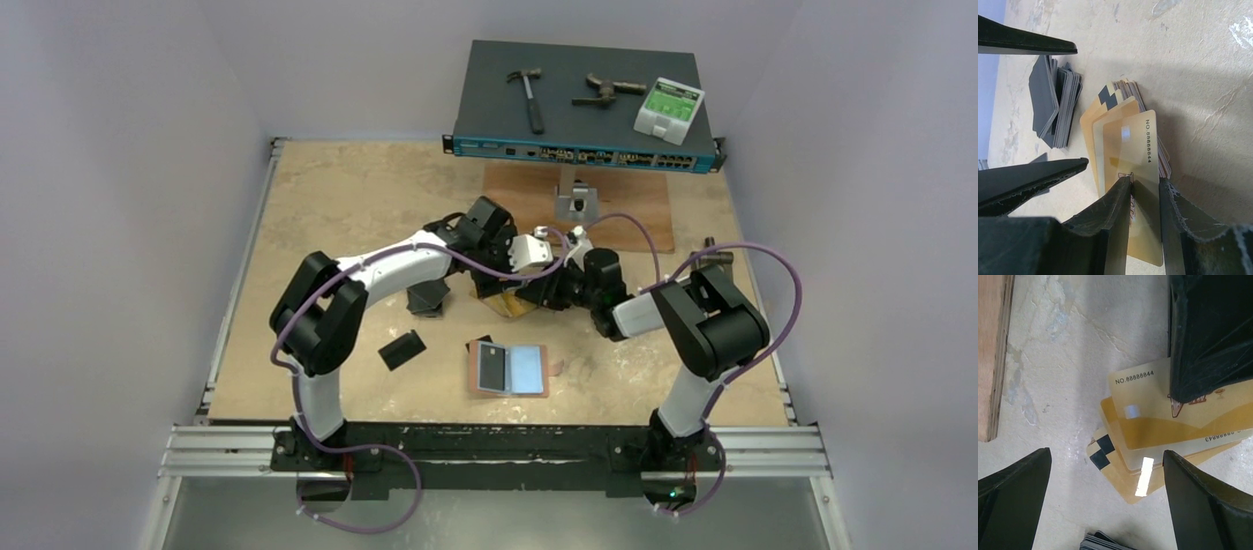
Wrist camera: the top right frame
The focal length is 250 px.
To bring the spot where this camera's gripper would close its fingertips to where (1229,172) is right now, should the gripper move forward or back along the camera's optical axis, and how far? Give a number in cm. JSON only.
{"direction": "back", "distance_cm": 1.8}

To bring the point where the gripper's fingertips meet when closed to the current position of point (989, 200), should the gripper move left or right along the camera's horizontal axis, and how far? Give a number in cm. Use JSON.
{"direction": "left", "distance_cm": 7.9}

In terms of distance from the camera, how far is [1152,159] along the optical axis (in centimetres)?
13.8

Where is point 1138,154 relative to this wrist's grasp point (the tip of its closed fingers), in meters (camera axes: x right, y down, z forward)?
(-0.004, -0.018, 0.001)

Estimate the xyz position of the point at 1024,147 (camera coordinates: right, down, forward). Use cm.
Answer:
(-15.0, 1.7, 43.6)

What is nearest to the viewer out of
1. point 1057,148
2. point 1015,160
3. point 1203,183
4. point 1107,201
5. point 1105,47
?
point 1107,201

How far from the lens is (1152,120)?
0.139 metres

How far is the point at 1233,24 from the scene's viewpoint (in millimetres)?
131

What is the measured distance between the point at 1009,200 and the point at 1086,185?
12.7cm

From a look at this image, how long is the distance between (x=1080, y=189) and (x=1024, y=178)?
12.4 cm

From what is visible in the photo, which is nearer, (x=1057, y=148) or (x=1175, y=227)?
(x=1175, y=227)

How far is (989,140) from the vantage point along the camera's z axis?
0.720 metres

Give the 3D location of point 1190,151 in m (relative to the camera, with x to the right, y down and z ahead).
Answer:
(0.047, 0.009, 0.152)

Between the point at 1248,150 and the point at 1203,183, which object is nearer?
the point at 1248,150

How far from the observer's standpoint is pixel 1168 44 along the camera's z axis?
172 mm

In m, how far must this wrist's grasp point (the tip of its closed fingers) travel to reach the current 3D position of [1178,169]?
0.027

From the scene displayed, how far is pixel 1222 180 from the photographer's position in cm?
13.2

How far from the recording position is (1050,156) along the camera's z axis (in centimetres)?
34.0

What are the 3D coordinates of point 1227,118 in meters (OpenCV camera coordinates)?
(0.062, -0.011, 0.131)

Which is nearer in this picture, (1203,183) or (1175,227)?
(1175,227)

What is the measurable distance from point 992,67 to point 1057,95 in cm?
46.2

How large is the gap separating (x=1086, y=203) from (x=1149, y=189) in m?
0.130

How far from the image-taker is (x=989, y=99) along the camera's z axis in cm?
68.0

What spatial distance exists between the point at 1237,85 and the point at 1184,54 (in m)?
0.047

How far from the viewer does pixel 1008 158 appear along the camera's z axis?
20.15 inches

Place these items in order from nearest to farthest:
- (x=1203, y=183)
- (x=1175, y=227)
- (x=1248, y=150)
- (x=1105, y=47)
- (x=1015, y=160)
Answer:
(x=1175, y=227), (x=1248, y=150), (x=1203, y=183), (x=1105, y=47), (x=1015, y=160)

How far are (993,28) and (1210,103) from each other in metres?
0.116
